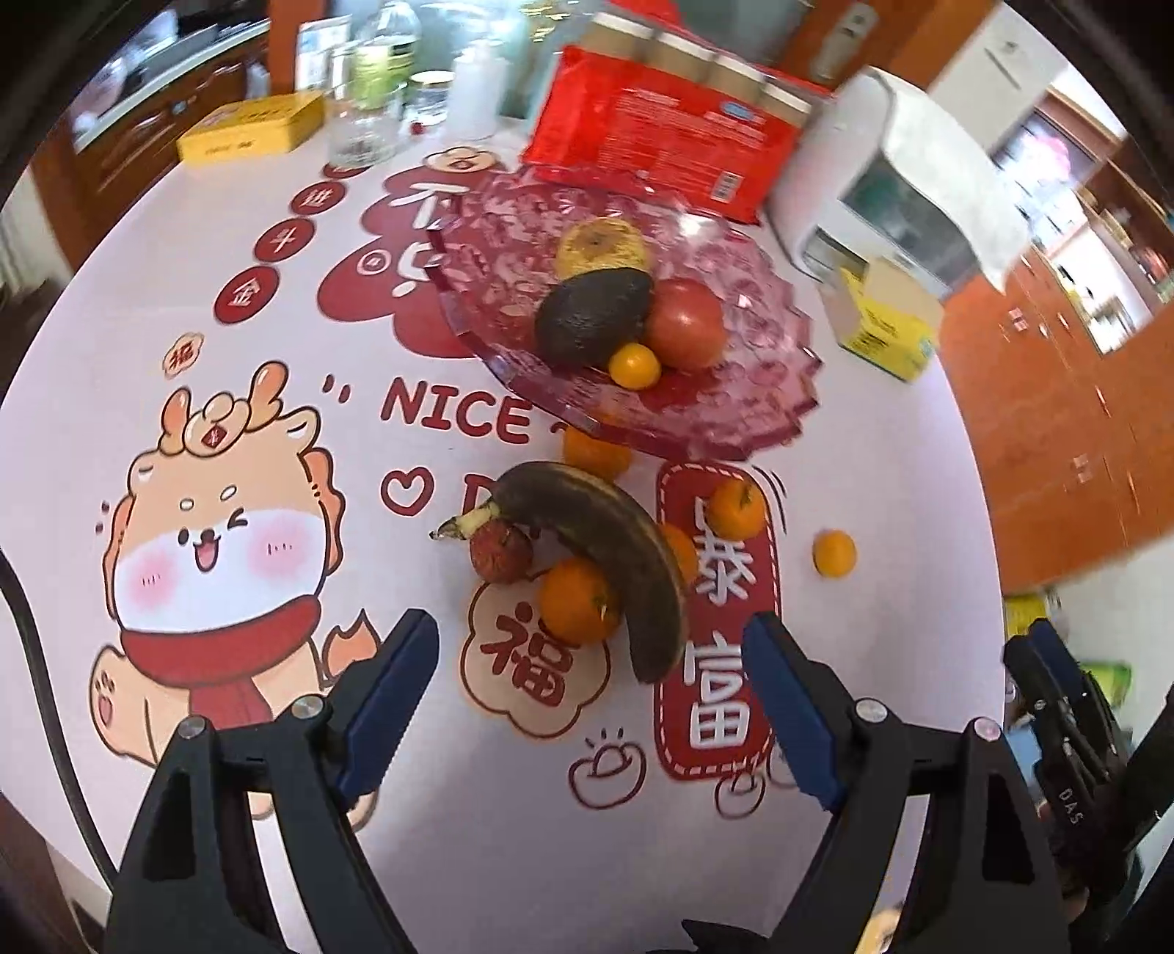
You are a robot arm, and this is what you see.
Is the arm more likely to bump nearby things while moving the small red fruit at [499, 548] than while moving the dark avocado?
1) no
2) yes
1)

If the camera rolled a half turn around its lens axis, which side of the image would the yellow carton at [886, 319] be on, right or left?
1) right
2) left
2)

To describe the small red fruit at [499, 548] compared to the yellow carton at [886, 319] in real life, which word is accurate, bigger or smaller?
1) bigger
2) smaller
2)

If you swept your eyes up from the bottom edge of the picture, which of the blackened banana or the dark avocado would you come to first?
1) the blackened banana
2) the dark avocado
1)

